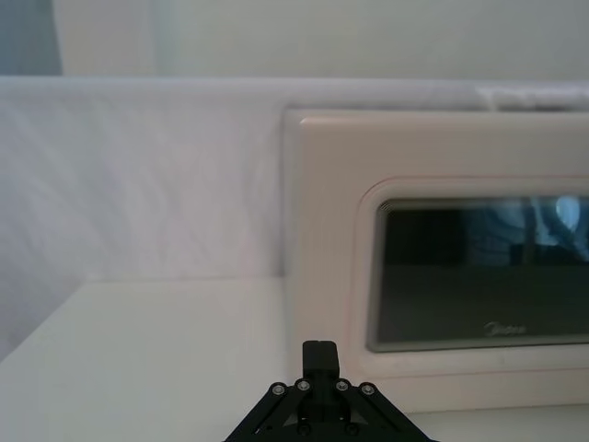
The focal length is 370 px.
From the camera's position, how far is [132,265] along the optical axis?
54.2 cm

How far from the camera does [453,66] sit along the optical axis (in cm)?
61.4

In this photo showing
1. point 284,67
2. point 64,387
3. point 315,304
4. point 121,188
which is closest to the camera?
point 315,304

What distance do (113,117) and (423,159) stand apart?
413mm

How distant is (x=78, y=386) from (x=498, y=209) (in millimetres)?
399

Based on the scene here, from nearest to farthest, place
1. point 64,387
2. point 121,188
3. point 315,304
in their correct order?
point 315,304 < point 64,387 < point 121,188

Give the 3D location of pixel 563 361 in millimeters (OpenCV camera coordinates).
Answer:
(217, 114, 295)

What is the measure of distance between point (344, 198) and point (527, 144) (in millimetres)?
122

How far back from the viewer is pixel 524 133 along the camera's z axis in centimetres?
22.9

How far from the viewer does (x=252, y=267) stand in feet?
1.846

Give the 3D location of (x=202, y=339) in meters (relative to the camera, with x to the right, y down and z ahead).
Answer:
(-0.111, 0.137, 0.422)

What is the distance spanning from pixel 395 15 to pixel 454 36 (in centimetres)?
10.9

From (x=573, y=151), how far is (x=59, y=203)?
0.576 meters

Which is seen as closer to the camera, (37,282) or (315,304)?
(315,304)

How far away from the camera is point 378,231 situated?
0.816ft

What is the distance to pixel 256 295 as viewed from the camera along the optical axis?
0.518 metres

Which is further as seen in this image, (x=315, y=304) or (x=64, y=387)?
(x=64, y=387)

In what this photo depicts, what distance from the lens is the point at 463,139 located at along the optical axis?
22.8 cm

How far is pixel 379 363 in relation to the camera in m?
0.282

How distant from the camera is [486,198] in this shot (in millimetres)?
246

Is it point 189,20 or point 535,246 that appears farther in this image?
point 189,20

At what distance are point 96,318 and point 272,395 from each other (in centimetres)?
39.9

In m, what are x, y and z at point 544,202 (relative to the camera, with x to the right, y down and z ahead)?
(0.170, -0.013, 0.250)
